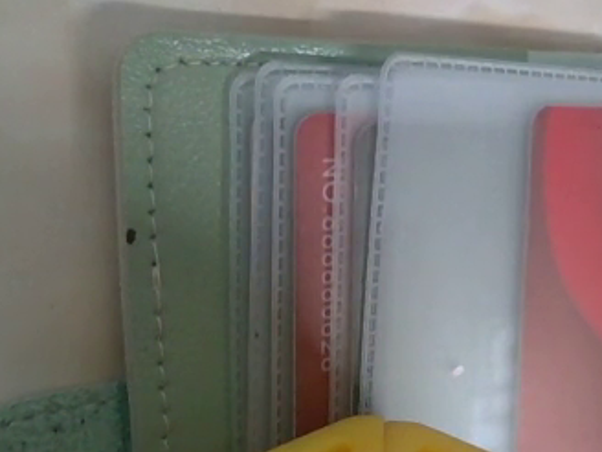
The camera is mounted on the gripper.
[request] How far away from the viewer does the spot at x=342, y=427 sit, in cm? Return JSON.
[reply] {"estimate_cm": 8.8}
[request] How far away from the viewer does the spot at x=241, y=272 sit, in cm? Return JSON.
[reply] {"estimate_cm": 8.9}
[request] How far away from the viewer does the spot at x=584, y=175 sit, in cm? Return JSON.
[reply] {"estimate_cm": 10.2}
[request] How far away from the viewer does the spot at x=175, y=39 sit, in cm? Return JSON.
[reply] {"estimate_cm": 8.5}
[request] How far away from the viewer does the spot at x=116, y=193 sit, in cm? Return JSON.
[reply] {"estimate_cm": 8.6}
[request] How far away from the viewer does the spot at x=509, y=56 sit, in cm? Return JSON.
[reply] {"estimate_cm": 10.6}
